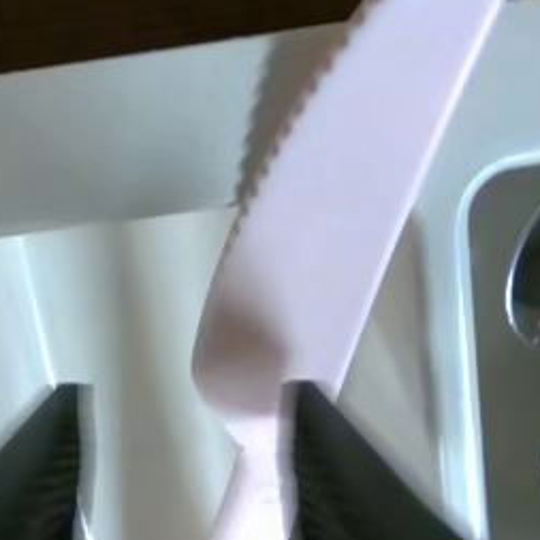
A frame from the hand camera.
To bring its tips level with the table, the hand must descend 48 millimeters.
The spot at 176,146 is 50 millimeters above the table.
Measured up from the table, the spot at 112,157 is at 49 millimeters.
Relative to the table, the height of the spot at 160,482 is 0 millimeters.
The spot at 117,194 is 49 millimeters above the table.
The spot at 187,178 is 50 millimeters above the table.
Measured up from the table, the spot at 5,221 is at 49 millimeters.
